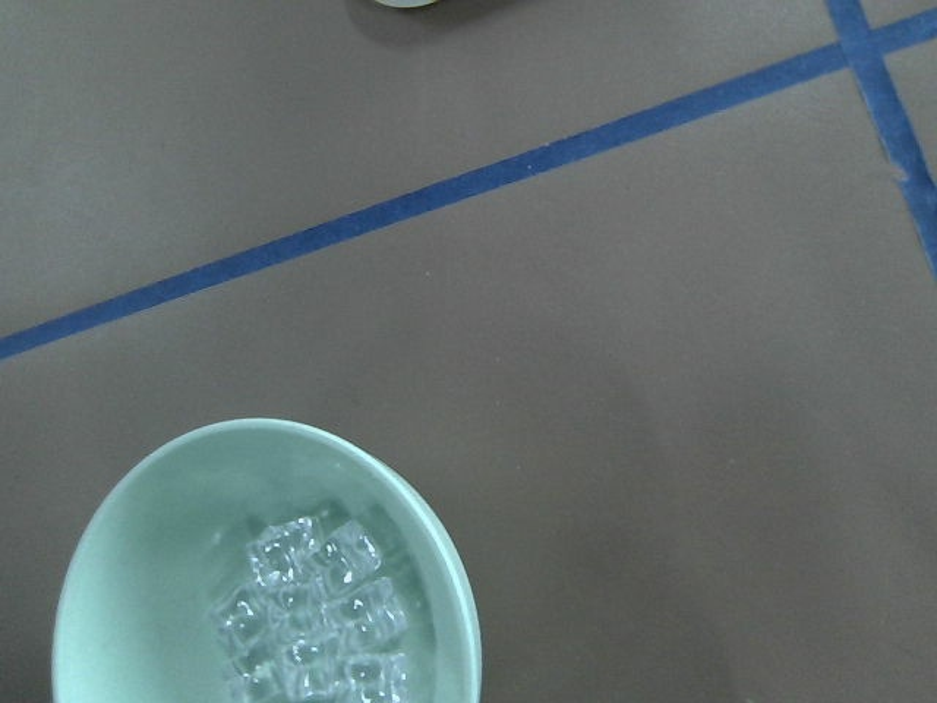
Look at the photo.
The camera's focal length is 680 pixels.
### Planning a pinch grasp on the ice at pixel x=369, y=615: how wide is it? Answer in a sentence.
My estimate is 0.02 meters.

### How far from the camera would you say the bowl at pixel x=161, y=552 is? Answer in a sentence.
Its depth is about 0.23 meters.

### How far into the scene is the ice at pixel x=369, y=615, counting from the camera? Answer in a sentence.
I'd say 0.23 meters.

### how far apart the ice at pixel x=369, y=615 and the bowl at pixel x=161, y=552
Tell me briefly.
About 0.07 meters.

